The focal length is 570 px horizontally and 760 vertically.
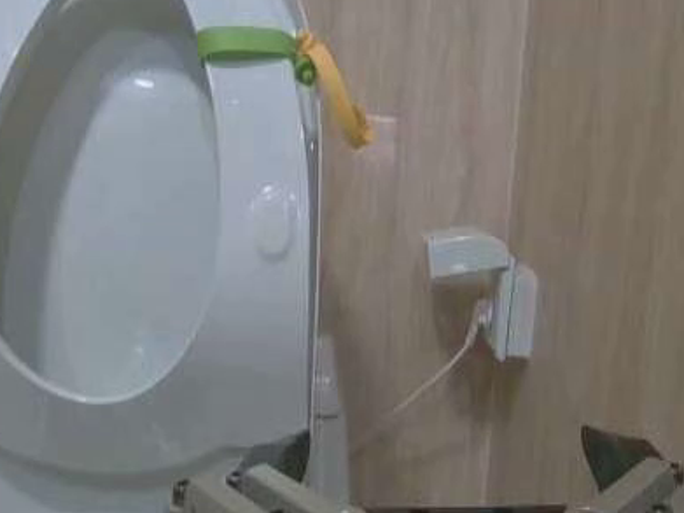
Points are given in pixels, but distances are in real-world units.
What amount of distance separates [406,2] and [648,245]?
46.2 cm

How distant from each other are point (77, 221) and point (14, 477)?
6.99 inches

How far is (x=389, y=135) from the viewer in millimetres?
797

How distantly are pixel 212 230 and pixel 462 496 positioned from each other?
443mm

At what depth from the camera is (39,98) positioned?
1.821ft

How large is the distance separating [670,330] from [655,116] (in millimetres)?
146

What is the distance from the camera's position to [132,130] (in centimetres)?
57.7

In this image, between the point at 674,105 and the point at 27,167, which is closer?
the point at 674,105

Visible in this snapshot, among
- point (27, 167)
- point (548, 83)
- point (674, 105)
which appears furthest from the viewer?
point (548, 83)

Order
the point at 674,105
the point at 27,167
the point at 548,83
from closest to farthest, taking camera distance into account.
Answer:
1. the point at 674,105
2. the point at 27,167
3. the point at 548,83

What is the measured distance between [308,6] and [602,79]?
41.1 centimetres

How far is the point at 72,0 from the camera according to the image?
546 mm

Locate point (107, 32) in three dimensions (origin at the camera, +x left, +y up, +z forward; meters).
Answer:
(0.213, 0.155, 0.565)

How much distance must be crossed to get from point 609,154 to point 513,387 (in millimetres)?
292

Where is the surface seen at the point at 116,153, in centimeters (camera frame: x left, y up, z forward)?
(21.0, 7.3, 57.8)

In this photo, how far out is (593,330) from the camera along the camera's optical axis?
0.542 m

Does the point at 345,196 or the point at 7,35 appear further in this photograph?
the point at 345,196

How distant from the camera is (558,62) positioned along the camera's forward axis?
2.277 feet

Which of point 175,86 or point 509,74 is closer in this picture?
point 175,86

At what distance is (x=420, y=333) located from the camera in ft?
2.574

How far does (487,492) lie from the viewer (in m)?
0.770

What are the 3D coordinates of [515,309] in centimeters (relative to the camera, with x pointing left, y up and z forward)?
(-22.7, -5.2, 71.7)

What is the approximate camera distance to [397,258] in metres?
0.792
